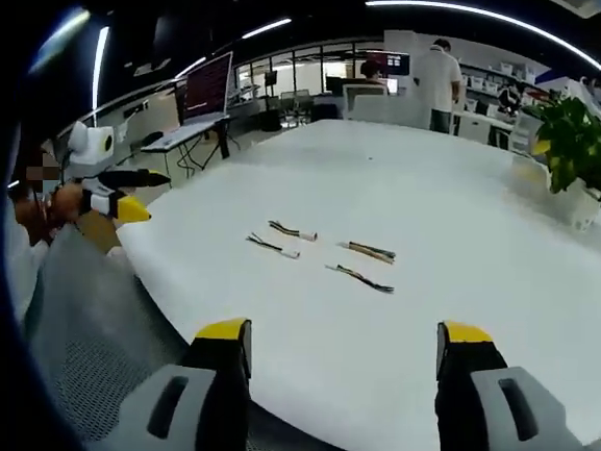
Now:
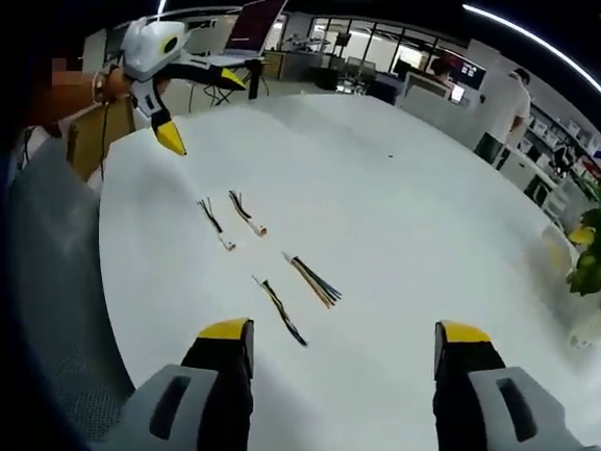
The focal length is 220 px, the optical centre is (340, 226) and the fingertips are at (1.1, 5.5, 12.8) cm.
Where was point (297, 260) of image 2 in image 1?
[353, 243]
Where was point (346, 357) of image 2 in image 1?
[423, 288]
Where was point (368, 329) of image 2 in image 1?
[426, 266]
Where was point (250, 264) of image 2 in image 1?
[318, 260]
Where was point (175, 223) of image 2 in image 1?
[236, 259]
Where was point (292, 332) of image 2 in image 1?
[376, 288]
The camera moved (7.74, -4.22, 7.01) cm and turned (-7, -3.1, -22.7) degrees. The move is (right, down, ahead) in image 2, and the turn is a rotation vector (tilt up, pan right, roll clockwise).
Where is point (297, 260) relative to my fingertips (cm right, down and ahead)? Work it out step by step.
Match in image 1: (353, 243)
Lens distortion: small
With the camera's turn undone = (353, 243) rotated by (7, 3.1, 22.7) degrees = (362, 223)
Parallax in x = 362 − 297 = 65 px
Pixels from centre = 362 − 340 = 22 px
Depth = (focal length × move right − pixels from centre × move ahead) ÷ parallax = (220 × 7.74 − 22 × 7.01) ÷ 65 = (1702.8 − 154.22) ÷ 65 = 1548.58 ÷ 65 = 23.8 cm
Right of the camera = (x − centre x) × depth ÷ focal length = (297 − 340) × 23.8 ÷ 220 = -4.7 cm
Down from the camera = (y − centre y) × depth ÷ focal length = (260 − 226) × 23.8 ÷ 220 = 3.7 cm
From the fingertips = (right, down, depth) − fingertips = (-4.7, 3.7, 23.8) − (1.1, 5.5, 12.8) = (-5.8, -1.8, 11.0) cm
Between the fingers? no
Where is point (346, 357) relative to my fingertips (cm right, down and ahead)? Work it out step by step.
Match in image 1: (423, 288)
Lens distortion: too large to triangulate
Depth by eye ≈ 17.9 cm
Right of the camera ≈ 0.6 cm
Down from the camera ≈ 12.2 cm
From the fingertips = (right, down, depth) − fingertips = (0.6, 12.2, 17.9) − (1.1, 5.5, 12.8) = (-0.5, 6.7, 5.1) cm
Between the fingers? no
